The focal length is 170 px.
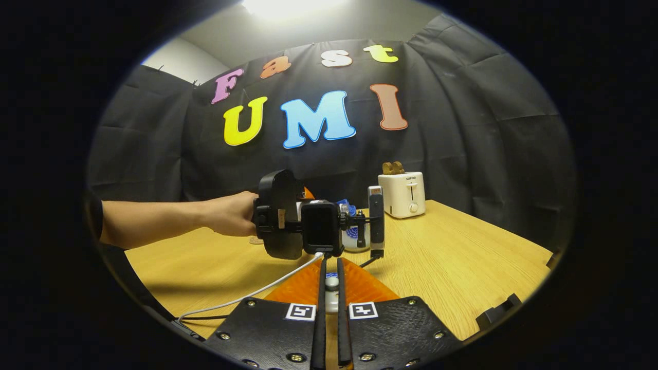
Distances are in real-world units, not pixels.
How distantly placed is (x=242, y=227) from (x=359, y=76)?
96.8 cm

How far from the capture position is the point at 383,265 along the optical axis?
26.1 centimetres

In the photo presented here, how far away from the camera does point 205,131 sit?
753mm

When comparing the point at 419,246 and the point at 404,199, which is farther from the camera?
the point at 404,199

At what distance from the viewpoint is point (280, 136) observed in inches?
29.66

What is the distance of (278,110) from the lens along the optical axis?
0.753 m

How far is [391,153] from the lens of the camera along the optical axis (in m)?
0.719

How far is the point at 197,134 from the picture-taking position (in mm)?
751

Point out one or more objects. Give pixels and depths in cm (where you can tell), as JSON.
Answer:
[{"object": "wooden table", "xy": [452, 267], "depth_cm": 18.9}, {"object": "small lid knob", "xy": [332, 282]}]

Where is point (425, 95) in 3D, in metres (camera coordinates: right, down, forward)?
(0.532, -0.591, 0.655)

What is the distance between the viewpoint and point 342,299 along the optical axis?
0.252ft

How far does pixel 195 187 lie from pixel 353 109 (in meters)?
1.028

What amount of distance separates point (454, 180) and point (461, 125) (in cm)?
33.8

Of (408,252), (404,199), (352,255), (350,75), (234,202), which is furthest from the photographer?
(350,75)

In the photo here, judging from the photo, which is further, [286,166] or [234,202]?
[286,166]

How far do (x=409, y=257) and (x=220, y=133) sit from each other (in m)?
1.069

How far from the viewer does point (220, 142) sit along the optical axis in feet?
2.477

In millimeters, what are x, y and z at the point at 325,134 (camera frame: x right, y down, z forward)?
(-20, -289, 736)
